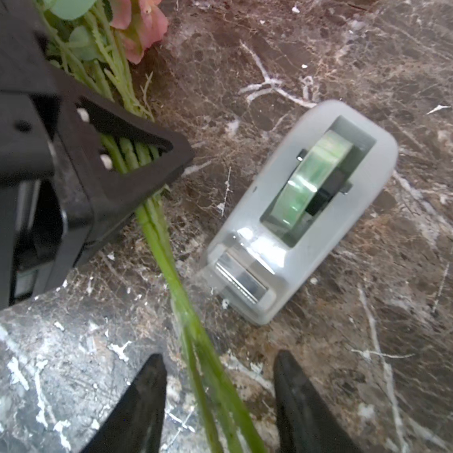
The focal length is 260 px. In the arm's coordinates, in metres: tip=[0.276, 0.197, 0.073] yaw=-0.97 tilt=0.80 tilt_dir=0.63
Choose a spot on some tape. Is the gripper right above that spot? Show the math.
Tape: pixel (312, 173)
Going straight down, the gripper lands at: (221, 361)
Offset right in the picture: about 0.042 m
Offset up in the picture: about 0.073 m
Picture right, in the arm's axes = (cos(yaw), sin(yaw)) = (cos(-0.97), sin(-0.97)) = (0.565, -0.825)
Picture up, in the arm's axes = (-sin(yaw), cos(yaw)) = (0.825, 0.565)
Move = offset right * picture right + offset up * picture up = 0.042 * (0.565, -0.825) + 0.073 * (0.825, 0.565) = (0.084, 0.007) m
Target = tip + move = (0.276, 0.197) + (0.084, 0.007) = (0.360, 0.204) m
Distance to move = sqrt(0.084^2 + 0.007^2) = 0.084 m
Lined up (within 0.02 m)? 0.084 >= 0.02, so no
